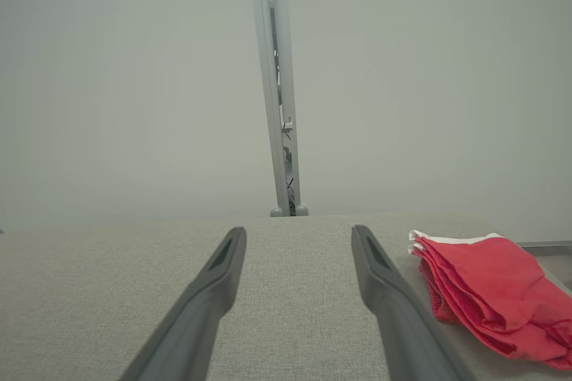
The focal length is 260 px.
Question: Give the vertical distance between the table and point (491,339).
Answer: 2.6 centimetres.

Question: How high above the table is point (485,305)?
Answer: 4.4 centimetres.

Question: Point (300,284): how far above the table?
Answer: 0.0 centimetres.

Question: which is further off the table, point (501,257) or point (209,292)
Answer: Point (209,292).

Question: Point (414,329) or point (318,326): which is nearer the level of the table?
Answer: Point (318,326).

